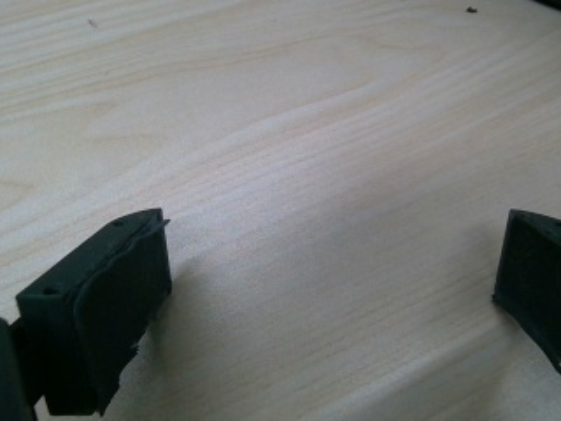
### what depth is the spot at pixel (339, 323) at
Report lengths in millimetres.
97 mm

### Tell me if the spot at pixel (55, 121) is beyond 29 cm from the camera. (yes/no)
no

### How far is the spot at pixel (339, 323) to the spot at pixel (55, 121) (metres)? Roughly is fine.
0.11 m

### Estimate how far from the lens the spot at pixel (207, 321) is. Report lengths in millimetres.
99 mm

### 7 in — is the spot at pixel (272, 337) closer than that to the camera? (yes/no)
yes

